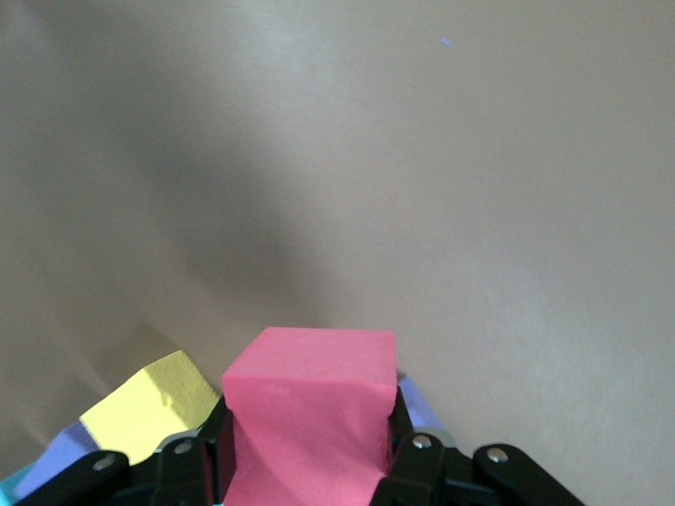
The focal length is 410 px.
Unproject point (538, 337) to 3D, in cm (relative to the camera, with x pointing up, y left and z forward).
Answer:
(-6.4, -15.3, 31.3)

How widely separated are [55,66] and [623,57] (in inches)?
18.64

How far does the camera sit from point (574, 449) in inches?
12.21

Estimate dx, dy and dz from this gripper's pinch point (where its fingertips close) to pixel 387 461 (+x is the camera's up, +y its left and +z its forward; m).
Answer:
(-0.009, -0.027, -0.030)

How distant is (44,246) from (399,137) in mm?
327

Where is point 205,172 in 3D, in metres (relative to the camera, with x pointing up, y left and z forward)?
(0.070, 0.114, 0.345)

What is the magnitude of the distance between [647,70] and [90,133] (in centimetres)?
45.5

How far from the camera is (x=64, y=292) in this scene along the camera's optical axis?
0.361m

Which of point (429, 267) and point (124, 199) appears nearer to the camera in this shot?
point (429, 267)

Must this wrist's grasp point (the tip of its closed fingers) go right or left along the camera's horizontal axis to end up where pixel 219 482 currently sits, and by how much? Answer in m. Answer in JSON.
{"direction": "left", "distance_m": 0.025}

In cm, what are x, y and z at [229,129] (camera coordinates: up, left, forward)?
(10.6, 9.3, 34.3)

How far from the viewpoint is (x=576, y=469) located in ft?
1.018

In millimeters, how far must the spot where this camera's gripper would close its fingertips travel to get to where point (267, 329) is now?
39

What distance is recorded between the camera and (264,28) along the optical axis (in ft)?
1.112

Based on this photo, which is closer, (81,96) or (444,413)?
(444,413)

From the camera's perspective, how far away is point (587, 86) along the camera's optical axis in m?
0.307

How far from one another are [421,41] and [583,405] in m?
0.310

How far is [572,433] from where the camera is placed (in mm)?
310

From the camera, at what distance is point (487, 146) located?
317 millimetres

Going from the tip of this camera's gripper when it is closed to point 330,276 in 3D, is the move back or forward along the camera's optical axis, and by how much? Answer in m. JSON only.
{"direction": "forward", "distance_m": 0.169}

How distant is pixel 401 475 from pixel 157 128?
1.140 ft

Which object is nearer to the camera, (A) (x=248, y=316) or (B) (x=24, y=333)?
(A) (x=248, y=316)

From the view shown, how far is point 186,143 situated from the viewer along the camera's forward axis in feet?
1.140

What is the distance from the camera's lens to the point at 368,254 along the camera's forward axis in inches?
12.94

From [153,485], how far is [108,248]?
0.308 meters
